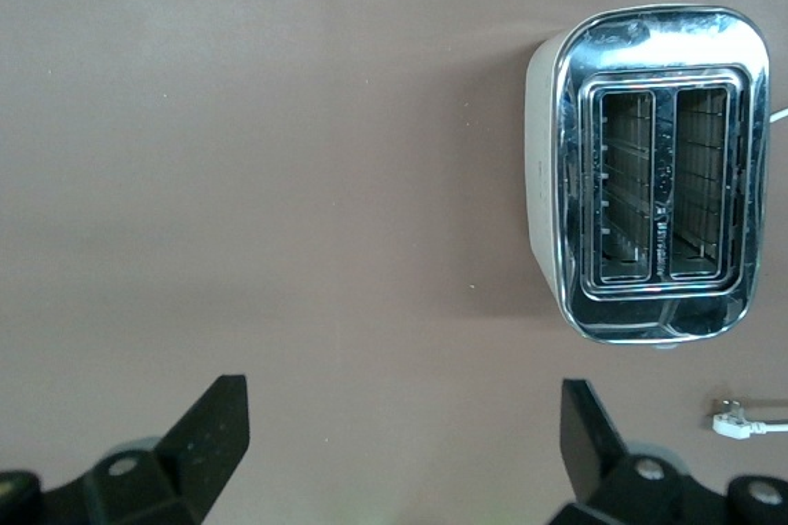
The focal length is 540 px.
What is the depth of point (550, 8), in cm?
52.7
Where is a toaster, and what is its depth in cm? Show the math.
Location: (660, 186)
Endpoints: (647, 7), (647, 342)
Size in the image = 342 - 7 = 335 px
True size ~ 24.2 cm
Distance = focal length * true size / size in the image = 540 * 24.2 / 335 = 39.0 cm
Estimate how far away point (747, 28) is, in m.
0.358
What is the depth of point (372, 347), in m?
0.596
